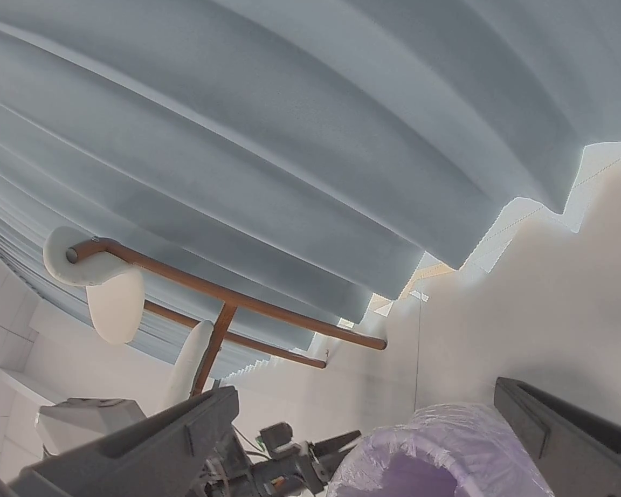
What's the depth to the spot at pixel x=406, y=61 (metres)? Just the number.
0.243
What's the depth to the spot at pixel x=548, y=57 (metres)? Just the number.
0.223
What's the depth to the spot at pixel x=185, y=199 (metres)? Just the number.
0.538
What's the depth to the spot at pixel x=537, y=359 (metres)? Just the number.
0.295
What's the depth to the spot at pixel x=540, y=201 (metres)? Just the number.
0.331
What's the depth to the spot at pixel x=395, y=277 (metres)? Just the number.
0.627
